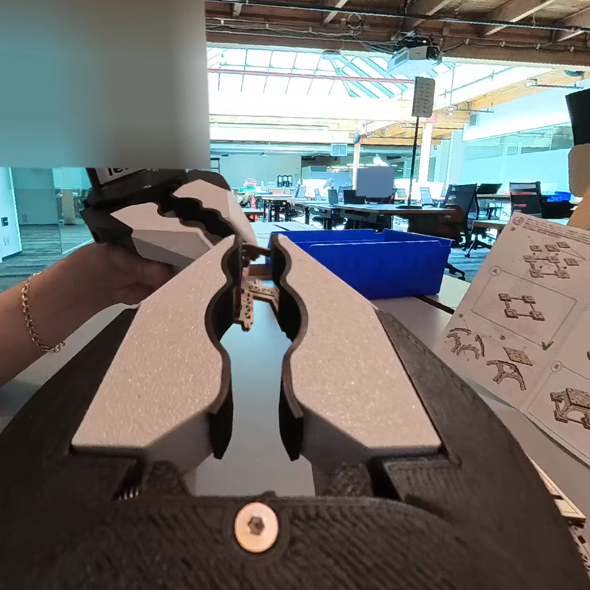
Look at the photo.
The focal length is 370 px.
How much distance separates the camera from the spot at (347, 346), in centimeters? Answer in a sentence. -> In camera coordinates, the spot at (347, 346) has a depth of 8.6 centimeters.
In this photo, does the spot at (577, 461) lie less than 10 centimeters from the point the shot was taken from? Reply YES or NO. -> NO.
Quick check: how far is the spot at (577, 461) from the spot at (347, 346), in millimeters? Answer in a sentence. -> The real-world distance between the spot at (577, 461) and the spot at (347, 346) is approximately 295 millimeters.
